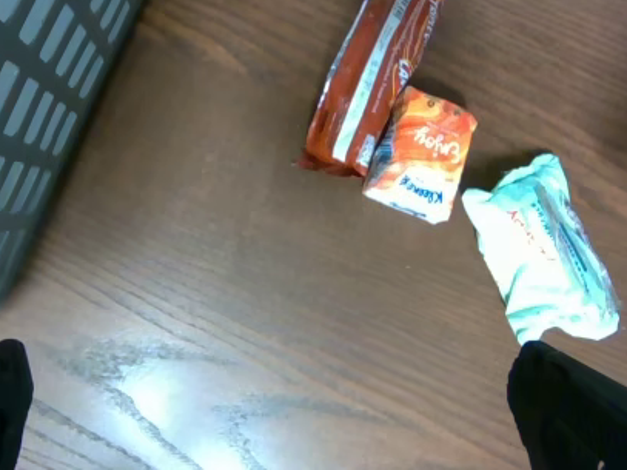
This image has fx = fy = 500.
- how much do we shift the wrist sideways to center the fingers on the orange packet at 422,151
- 0.095m to the right
- how much do we shift the wrist sideways to center the fingers on the orange-red wrapper at 381,51
- 0.071m to the right
- In the gripper's own coordinates, how far up or down is the orange-red wrapper at 381,51 from its approach axis?
- 0.014m up
- How much approach distance remains between the fingertips and the orange-red wrapper at 381,51?
- 0.249m
